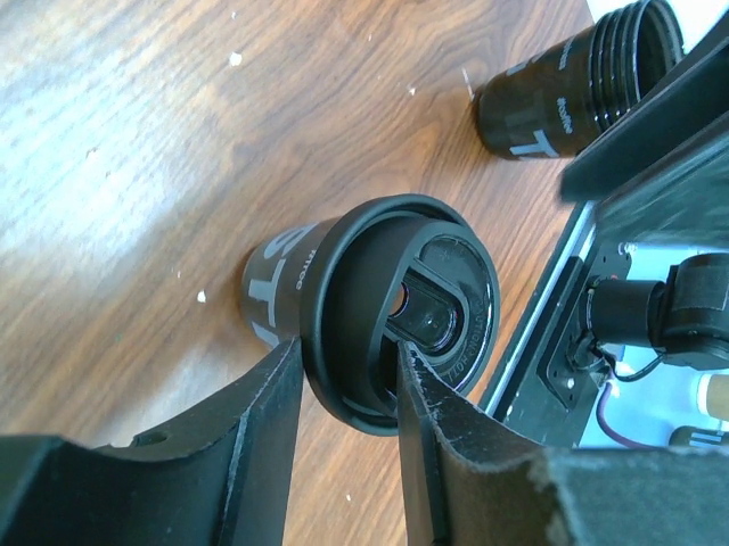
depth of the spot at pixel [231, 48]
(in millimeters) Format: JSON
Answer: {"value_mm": 209}
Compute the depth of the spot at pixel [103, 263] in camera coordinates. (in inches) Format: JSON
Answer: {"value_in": 7.1}
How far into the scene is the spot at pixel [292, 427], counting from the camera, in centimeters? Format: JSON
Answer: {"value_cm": 12.6}
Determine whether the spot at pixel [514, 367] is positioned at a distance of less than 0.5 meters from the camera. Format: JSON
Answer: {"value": true}
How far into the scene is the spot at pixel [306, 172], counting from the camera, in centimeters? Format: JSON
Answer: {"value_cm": 23.8}
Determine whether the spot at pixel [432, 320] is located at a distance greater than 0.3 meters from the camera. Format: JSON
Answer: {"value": false}
